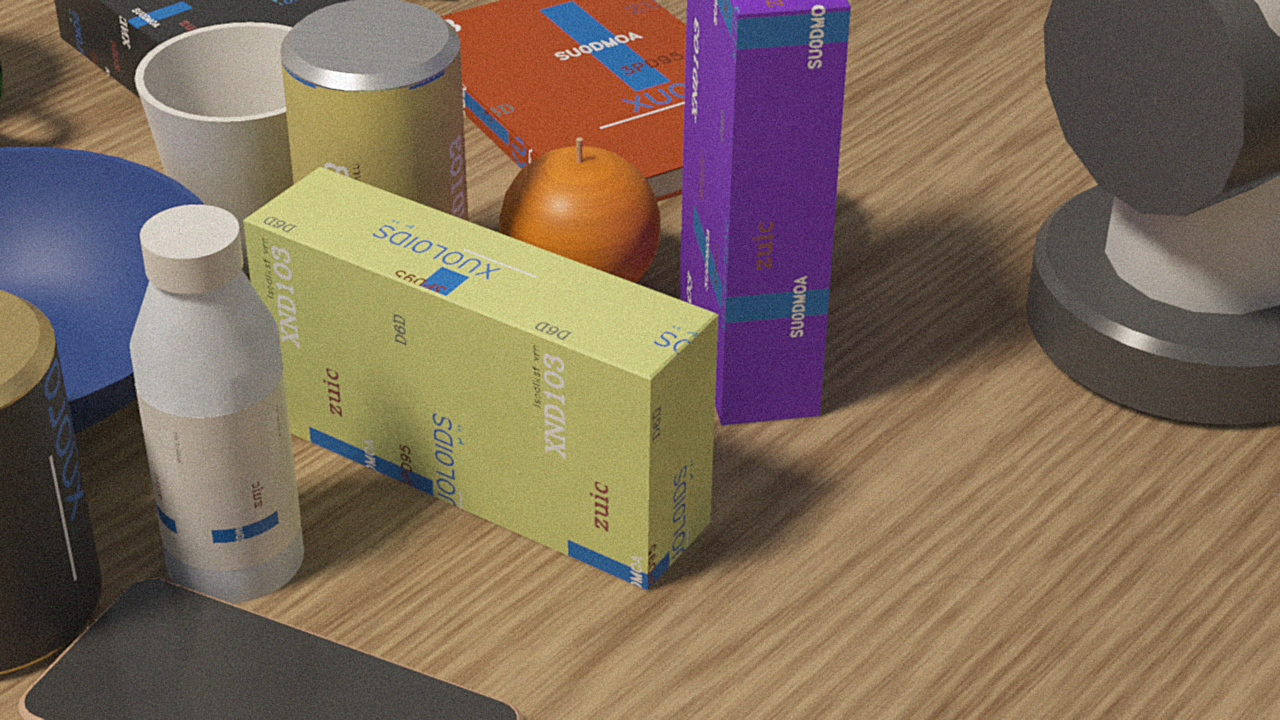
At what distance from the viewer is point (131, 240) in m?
0.852

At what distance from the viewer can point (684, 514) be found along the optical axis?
2.410 feet

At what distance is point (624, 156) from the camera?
92.7 centimetres

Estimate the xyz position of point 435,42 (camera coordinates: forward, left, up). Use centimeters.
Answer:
(78.4, 7.5, 11.6)

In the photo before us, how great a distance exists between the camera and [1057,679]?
2.291 ft

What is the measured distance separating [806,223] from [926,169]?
21.0 cm

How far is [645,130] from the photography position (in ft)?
3.098

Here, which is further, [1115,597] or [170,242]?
[1115,597]

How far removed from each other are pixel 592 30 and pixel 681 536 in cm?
35.5

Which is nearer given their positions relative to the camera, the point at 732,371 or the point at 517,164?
the point at 732,371

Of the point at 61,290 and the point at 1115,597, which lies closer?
the point at 1115,597

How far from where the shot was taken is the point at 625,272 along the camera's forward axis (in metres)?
0.838

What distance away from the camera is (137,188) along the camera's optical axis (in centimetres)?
85.2

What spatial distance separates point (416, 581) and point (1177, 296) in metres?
0.304

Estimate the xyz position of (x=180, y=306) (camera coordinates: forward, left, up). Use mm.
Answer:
(660, 142, 16)

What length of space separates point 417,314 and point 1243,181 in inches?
11.30

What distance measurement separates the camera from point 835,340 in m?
0.846
